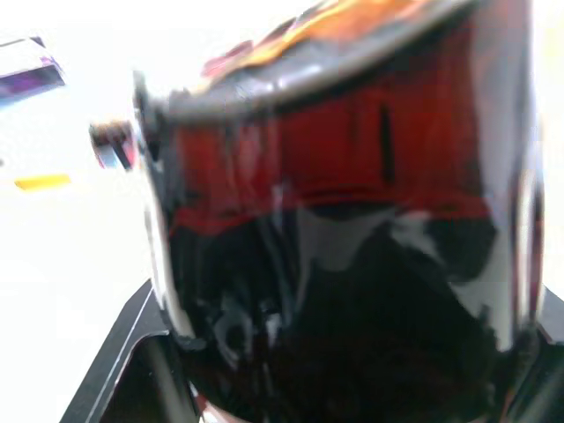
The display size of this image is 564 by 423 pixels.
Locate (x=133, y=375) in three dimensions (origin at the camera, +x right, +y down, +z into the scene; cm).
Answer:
(-2.5, 2.8, 5.9)

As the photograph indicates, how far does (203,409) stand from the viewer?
6.7 centimetres

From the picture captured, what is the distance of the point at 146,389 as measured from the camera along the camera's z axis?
62 millimetres

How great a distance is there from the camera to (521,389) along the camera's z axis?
61mm

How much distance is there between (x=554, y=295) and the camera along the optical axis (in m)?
0.067

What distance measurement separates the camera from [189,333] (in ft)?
0.207

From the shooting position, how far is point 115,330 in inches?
2.68

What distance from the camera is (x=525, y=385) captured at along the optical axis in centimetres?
6.1

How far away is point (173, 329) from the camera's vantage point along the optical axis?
2.47 inches

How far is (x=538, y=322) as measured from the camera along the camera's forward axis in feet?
0.193

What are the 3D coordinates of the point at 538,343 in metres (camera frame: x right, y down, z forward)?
(0.045, 0.023, 0.059)
